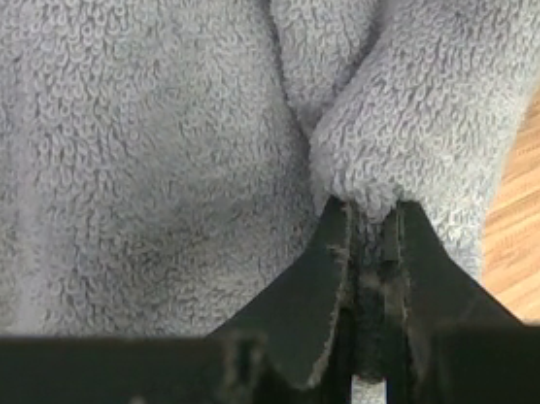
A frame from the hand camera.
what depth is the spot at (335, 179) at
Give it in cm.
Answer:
13.4 cm.
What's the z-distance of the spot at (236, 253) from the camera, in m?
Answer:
0.150 m.
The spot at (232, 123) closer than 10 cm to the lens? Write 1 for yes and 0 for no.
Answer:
0
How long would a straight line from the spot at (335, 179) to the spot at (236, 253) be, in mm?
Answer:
27 mm.
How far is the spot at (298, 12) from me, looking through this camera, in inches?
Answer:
5.1 in.
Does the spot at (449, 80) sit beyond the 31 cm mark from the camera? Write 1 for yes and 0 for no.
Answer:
0
